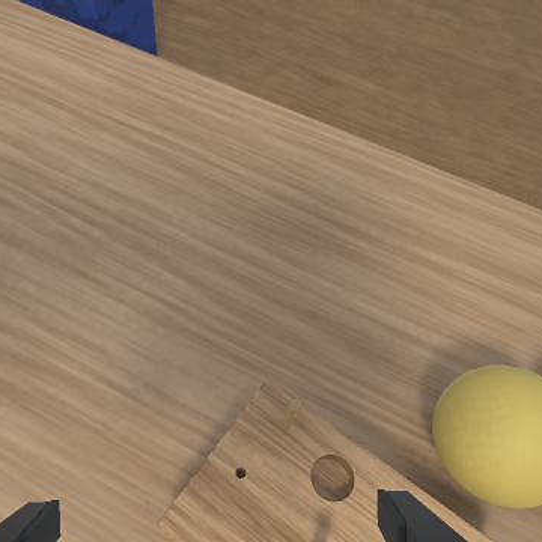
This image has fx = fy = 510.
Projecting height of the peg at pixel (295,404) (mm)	28
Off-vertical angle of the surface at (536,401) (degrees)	79
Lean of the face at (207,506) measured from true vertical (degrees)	90
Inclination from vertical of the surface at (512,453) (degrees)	52
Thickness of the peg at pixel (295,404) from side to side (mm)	4
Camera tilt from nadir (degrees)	32
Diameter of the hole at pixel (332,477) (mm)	17
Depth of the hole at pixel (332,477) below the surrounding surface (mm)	8
